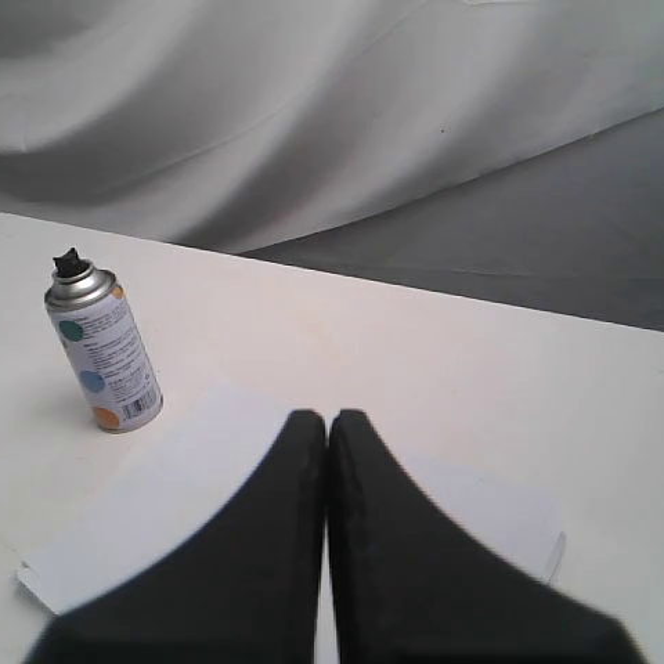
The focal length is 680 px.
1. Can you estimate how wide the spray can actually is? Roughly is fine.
6cm.
